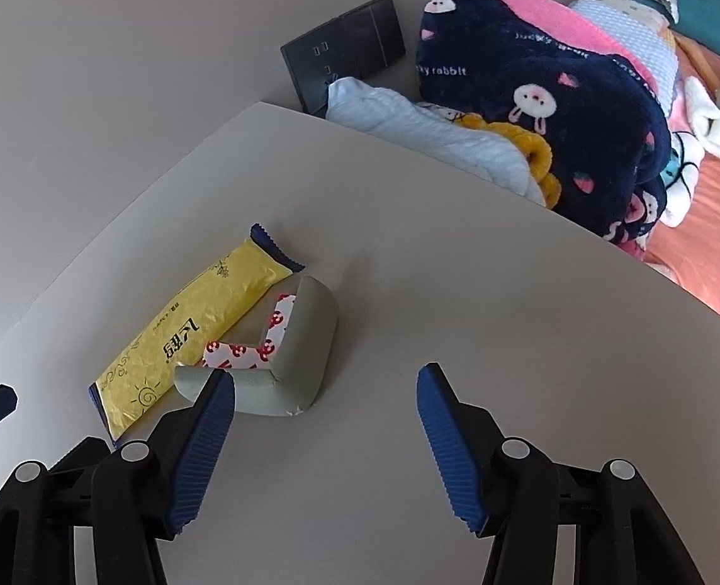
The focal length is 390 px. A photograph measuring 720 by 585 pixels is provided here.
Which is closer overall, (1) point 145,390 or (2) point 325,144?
(1) point 145,390

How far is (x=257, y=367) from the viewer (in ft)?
0.497

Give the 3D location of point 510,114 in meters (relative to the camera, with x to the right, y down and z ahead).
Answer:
(0.152, -0.172, 0.332)

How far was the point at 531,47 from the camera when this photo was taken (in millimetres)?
310

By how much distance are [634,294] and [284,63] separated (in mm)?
354

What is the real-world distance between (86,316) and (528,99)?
42.3cm

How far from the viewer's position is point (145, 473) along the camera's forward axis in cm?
6.5

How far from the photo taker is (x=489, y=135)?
284mm

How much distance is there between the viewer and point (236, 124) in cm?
31.6

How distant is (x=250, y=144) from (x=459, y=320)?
0.223m

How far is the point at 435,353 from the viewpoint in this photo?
0.569 feet

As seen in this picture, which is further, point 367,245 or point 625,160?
point 625,160

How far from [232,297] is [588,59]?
15.71 inches

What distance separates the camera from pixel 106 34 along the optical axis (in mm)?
192

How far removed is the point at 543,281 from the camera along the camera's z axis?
18.0cm

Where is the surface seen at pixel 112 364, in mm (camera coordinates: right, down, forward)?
(-146, 45, 194)

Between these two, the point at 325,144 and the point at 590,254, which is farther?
the point at 325,144
